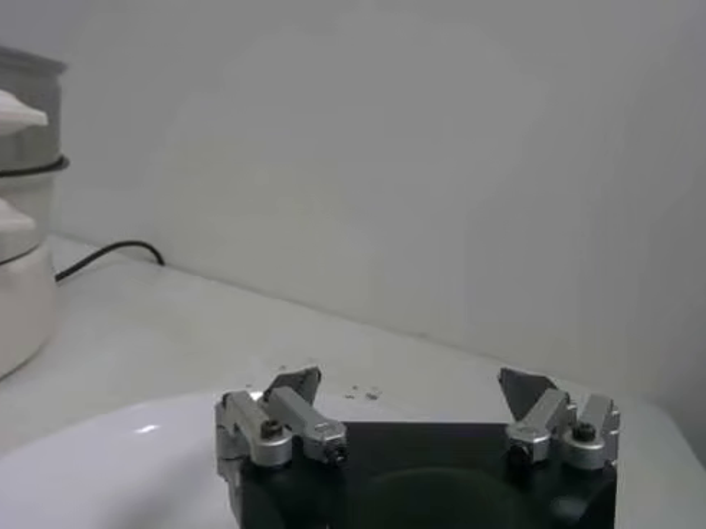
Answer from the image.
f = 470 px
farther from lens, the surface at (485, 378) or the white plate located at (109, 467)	the surface at (485, 378)
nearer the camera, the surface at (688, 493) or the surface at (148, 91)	the surface at (688, 493)
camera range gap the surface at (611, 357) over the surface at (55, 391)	12.7cm
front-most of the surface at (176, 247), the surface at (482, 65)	the surface at (482, 65)
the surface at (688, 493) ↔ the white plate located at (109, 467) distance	39.7cm
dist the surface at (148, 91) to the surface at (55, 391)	39.3cm
